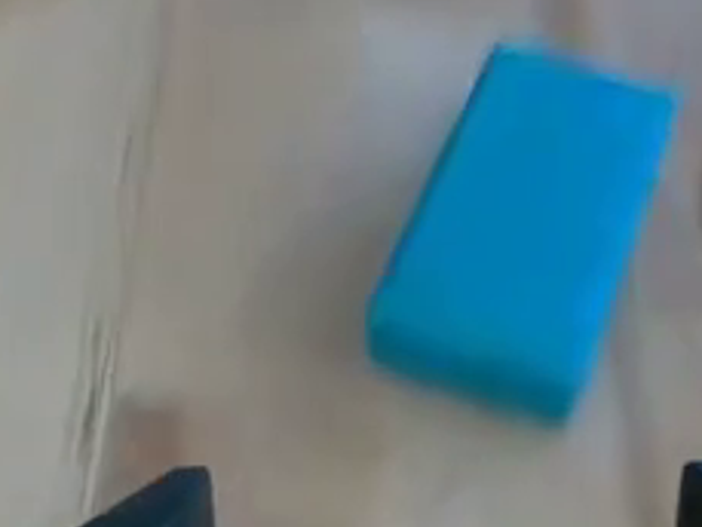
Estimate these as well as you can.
the block at (528, 225)_width: 0.035 metres
